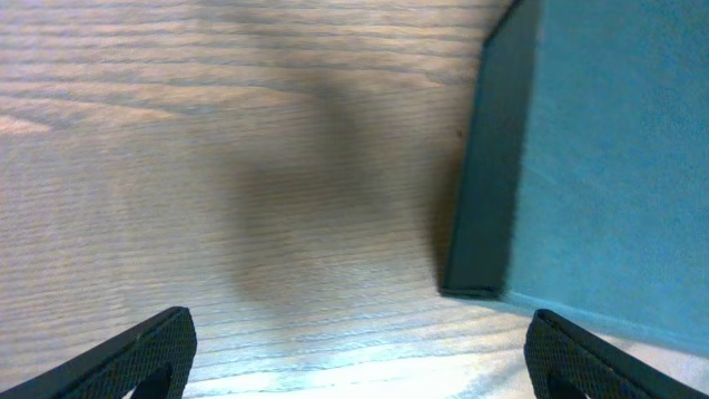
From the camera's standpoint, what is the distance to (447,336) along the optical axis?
21.8 cm

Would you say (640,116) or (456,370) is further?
(456,370)

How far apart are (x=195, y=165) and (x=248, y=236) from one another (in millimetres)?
56

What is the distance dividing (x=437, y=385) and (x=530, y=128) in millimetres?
153

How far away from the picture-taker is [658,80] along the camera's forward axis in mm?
169

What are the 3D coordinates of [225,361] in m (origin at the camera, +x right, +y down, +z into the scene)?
(-0.072, 0.091, 0.201)

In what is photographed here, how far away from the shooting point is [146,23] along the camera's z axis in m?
0.238

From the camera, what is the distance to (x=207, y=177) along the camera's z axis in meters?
0.222

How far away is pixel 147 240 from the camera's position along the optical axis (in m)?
0.210

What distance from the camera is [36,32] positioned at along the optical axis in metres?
0.229

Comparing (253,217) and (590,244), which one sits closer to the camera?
(590,244)

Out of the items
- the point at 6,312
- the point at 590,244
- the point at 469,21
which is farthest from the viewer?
the point at 469,21

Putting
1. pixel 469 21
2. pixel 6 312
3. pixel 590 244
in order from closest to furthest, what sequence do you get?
pixel 590 244 < pixel 6 312 < pixel 469 21

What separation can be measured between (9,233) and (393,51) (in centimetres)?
25.9

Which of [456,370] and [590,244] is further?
[456,370]

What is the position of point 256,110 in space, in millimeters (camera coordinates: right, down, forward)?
(-63, -57, 234)

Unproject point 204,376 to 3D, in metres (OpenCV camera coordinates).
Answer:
(-0.083, 0.098, 0.199)

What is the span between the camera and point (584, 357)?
6.9 cm

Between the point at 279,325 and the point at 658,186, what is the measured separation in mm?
202

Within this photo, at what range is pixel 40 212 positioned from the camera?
0.207 m

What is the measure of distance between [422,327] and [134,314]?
0.165 meters

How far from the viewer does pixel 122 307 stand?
0.661 feet

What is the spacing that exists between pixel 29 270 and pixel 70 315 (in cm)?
3.5
